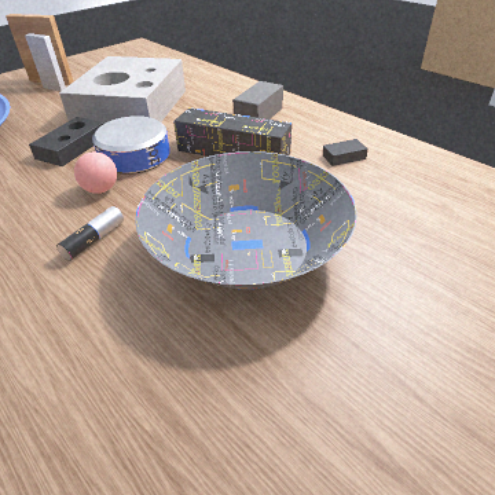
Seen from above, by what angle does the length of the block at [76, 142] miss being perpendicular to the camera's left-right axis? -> approx. 27 deg
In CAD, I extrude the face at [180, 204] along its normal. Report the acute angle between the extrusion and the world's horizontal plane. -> approx. 40 deg
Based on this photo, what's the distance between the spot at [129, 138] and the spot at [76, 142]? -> approx. 8.2 cm
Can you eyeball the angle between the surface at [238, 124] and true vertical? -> approx. 88 deg
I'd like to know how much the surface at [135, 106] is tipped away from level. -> approx. 90 deg
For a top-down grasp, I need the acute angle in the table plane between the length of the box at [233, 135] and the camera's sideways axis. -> approx. 22 deg
